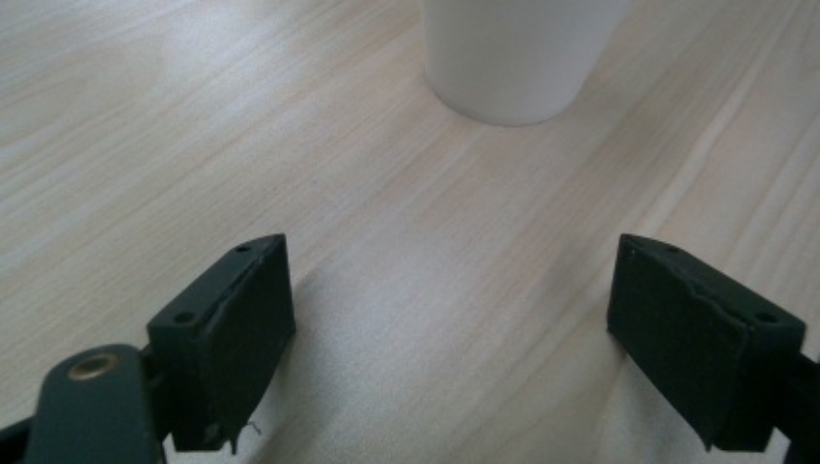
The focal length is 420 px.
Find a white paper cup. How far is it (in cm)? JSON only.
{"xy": [513, 49], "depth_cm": 11.0}
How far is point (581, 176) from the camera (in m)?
0.125
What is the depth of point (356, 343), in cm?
10.1
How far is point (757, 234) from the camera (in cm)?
11.4
